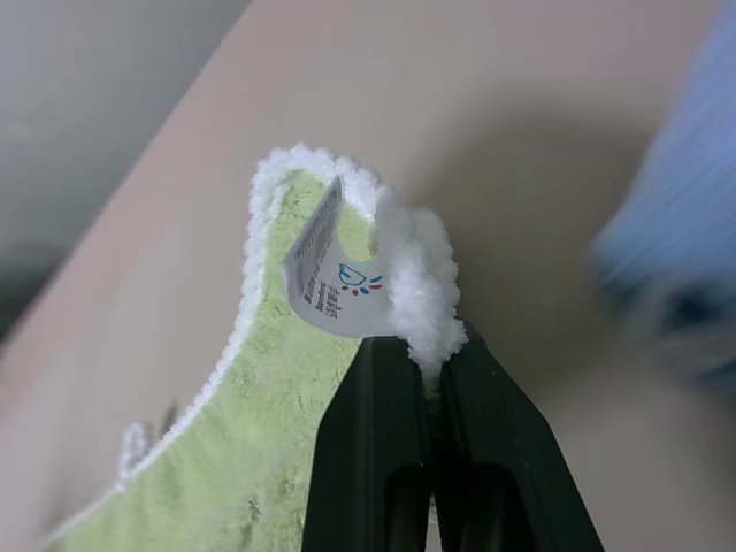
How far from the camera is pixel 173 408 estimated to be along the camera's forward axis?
267 millimetres

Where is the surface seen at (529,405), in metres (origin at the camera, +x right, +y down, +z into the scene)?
(0.025, 0.019, 0.067)

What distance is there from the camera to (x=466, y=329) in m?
0.079

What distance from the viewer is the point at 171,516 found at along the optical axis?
8.72 inches

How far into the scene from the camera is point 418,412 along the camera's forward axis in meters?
0.065

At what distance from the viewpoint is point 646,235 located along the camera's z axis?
10.2 centimetres

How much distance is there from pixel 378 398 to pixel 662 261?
0.075m

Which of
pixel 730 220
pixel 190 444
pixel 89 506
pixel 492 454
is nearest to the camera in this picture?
pixel 492 454

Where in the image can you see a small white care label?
[327, 281]

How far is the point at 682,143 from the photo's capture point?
0.099 metres

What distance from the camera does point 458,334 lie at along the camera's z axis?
77mm

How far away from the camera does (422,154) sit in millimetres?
190

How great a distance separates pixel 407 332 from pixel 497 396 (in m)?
0.018

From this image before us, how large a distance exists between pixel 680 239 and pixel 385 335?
6.7 cm

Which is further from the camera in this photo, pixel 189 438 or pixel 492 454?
pixel 189 438

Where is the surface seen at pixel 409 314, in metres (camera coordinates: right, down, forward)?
(0.008, 0.007, 0.080)

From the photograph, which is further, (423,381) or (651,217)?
(651,217)
